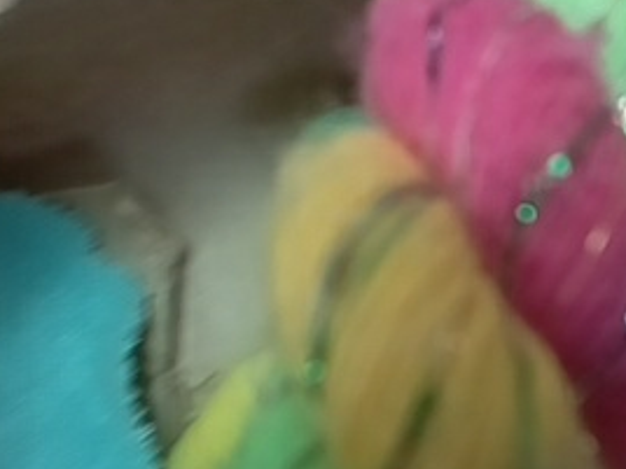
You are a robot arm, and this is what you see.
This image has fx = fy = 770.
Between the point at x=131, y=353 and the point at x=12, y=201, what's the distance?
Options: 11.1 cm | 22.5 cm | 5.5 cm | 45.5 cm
5.5 cm
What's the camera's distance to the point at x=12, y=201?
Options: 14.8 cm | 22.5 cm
22.5 cm
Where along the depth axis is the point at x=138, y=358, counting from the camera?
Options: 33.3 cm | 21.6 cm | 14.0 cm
21.6 cm
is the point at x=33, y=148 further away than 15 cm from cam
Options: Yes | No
Yes
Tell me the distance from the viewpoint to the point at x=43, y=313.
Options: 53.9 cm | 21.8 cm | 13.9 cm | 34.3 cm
21.8 cm
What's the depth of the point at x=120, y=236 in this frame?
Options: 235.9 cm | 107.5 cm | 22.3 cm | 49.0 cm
22.3 cm
